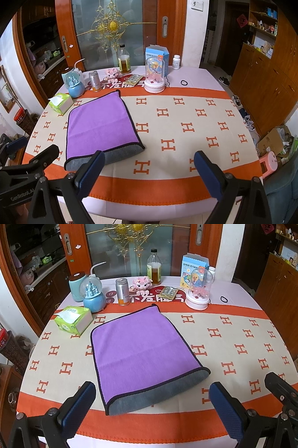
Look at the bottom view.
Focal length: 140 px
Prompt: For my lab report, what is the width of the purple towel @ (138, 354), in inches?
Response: 11.5in.

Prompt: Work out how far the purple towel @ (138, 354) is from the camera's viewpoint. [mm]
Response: 405mm.

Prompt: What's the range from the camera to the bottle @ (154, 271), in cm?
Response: 60.7cm.

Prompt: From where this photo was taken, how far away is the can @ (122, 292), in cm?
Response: 51.4cm.

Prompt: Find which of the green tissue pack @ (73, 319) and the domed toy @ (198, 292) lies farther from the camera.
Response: The domed toy.

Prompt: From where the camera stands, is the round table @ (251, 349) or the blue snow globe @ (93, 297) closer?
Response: The round table.

